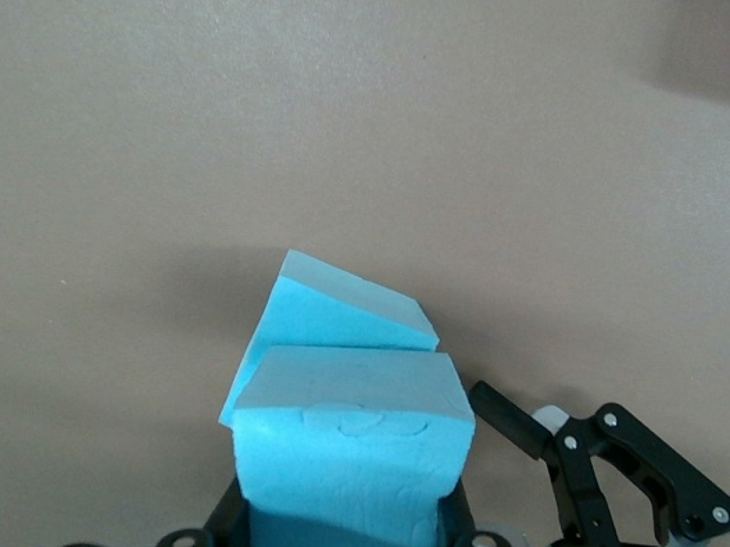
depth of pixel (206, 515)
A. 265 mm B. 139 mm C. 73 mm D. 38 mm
A
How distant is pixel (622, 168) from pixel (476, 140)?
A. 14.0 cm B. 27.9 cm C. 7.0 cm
C
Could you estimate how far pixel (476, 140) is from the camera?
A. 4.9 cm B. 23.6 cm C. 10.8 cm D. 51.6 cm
B
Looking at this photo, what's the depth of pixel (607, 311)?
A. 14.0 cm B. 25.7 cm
B
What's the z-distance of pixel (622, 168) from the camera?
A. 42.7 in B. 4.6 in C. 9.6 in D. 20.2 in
C
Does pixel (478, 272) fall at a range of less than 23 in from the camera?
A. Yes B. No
A
